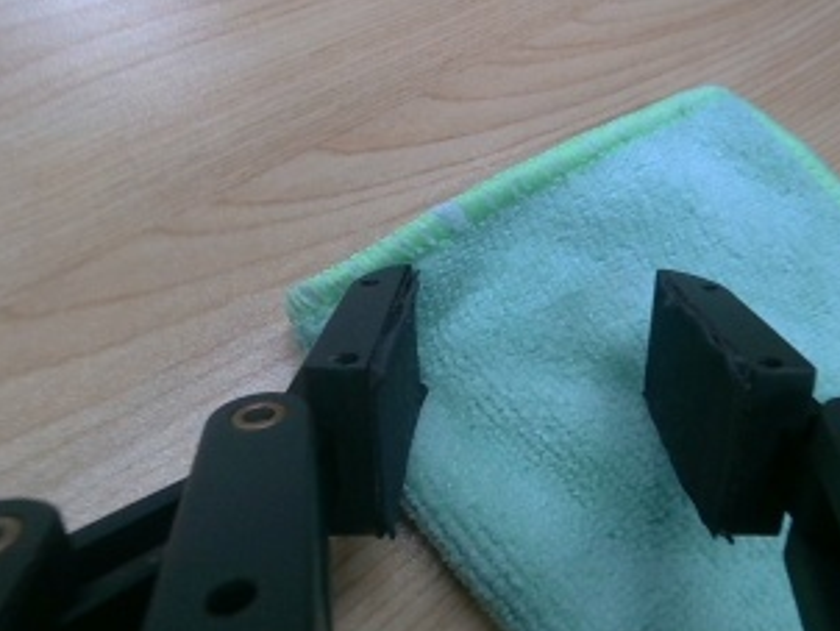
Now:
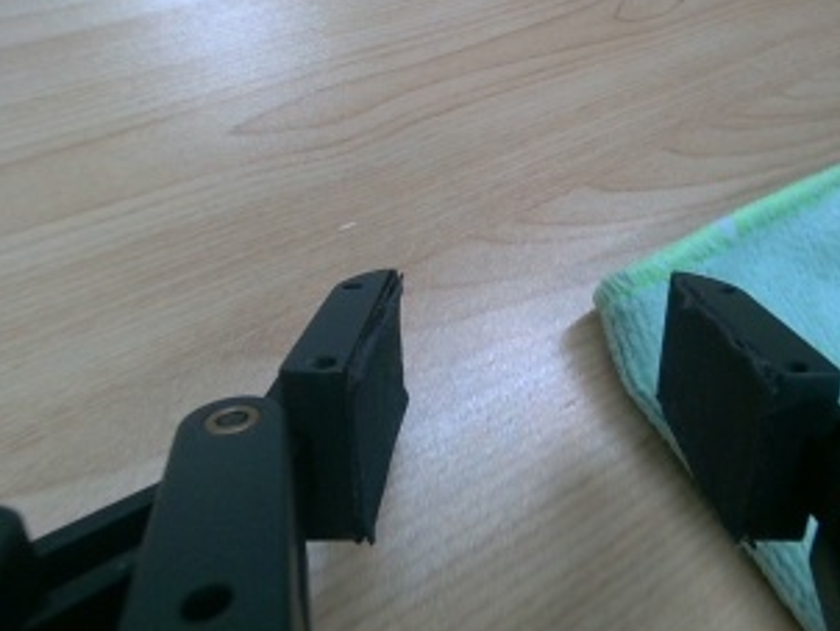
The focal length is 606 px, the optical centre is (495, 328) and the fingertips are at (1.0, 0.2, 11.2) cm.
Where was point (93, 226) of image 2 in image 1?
out of view
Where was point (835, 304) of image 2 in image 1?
[614, 291]
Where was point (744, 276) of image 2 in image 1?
[489, 265]
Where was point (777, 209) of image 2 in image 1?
[534, 180]
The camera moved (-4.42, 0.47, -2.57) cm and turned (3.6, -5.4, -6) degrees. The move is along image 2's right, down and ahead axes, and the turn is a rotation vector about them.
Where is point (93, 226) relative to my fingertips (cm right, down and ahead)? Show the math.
Match in image 1: out of view, so can't triangulate
Depth ≈ 12.8 cm
Right of the camera = (x − centre x) × depth / focal length = (93 − 495) × 12.8 / 606 = -8.5 cm
Down from the camera = (y − centre y) × depth / focal length = (226 − 328) × 12.8 / 606 = -2.2 cm
Offset = (right, down, depth) − fingertips = (-8.5, -2.2, 12.8) − (1.0, 0.2, 11.2) = (-9.5, -2.4, 1.6) cm
Between the fingers? no
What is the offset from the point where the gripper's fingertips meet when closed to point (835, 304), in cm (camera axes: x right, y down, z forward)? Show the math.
Match in image 1: (614, 291)
Lens distortion: small
Without the rotation = (614, 291) rotated by (-3.6, 5.4, 6) degrees = (676, 345)
Parallax in x = 676 − 835 = -159 px
Pixels from centre = 676 − 495 = 181 px
Depth = (focal length × move right − pixels from centre × move ahead) / parallax = (606 × (-4.42) − 181 × (-2.57)) / (-159) = (-2678.52 − (-465.17)) / (-159) = -2213.35 / (-159) = 13.9 cm
Right of the camera = (x − centre x) × depth / focal length = (835 − 495) × 13.9 / 606 = 7.8 cm
Down from the camera = (y − centre y) × depth / focal length = (304 − 328) × 13.9 / 606 = -0.6 cm
Offset = (right, down, depth) − fingertips = (7.8, -0.6, 13.9) − (1.0, 0.2, 11.2) = (6.8, -0.8, 2.7) cm
Between the fingers? no
